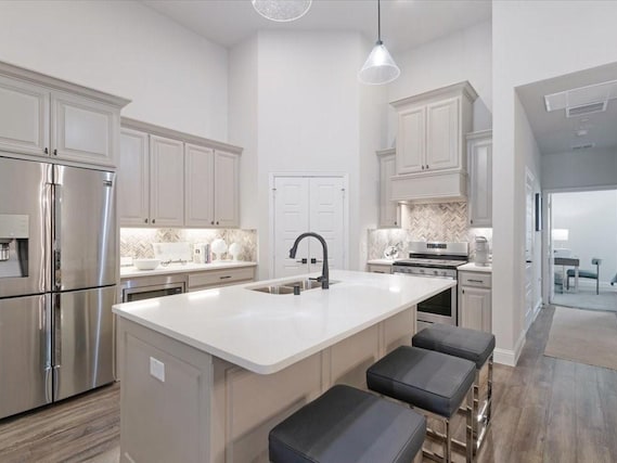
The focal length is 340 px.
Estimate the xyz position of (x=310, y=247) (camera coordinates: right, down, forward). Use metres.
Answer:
(0.02, 0.21, 4.49)

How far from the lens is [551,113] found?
4069 millimetres

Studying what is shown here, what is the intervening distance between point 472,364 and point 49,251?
2958 millimetres

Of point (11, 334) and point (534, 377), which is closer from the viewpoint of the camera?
point (11, 334)

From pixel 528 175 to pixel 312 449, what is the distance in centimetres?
445

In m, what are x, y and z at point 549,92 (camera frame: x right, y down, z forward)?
(2.34, -1.36, 3.45)

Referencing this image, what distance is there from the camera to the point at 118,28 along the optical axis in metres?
3.75

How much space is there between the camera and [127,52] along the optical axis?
3843 mm

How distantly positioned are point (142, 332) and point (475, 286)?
3437 mm

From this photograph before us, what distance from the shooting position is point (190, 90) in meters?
4.52

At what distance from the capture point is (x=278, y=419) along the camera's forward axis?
1571mm

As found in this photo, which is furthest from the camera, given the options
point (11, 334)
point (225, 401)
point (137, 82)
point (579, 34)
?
point (137, 82)

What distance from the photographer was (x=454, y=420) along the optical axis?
245 cm

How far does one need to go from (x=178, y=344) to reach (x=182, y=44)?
435 centimetres

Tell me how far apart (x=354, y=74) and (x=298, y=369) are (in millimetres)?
4108

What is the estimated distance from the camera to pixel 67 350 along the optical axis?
8.54 ft

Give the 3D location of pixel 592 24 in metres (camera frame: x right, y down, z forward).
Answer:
(2.34, -1.71, 2.93)

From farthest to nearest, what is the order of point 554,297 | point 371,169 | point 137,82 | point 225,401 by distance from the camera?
point 554,297 > point 371,169 > point 137,82 > point 225,401

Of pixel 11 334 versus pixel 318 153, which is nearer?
pixel 11 334

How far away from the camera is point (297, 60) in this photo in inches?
181

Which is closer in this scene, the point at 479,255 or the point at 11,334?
the point at 11,334

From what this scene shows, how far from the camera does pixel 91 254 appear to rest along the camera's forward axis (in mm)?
2761

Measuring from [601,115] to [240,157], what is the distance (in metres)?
4.45
